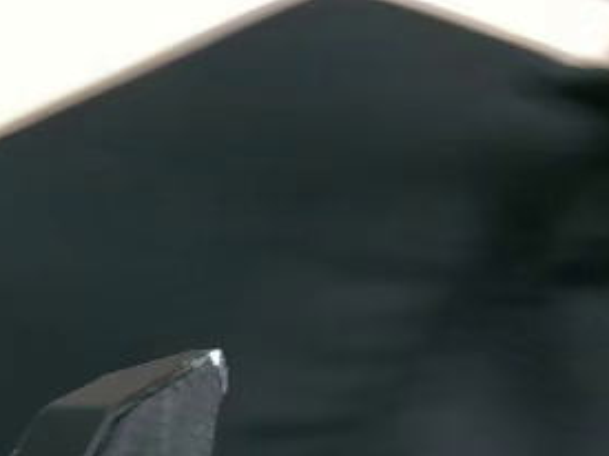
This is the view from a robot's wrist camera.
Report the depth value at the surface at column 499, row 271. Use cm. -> 29.6 centimetres.
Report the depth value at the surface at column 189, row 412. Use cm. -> 9.3 centimetres.
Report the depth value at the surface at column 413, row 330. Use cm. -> 27.0 centimetres.
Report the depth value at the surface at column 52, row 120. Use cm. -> 37.8 centimetres.
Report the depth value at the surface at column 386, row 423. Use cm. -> 24.2 centimetres.
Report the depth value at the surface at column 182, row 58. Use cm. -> 42.6 centimetres.
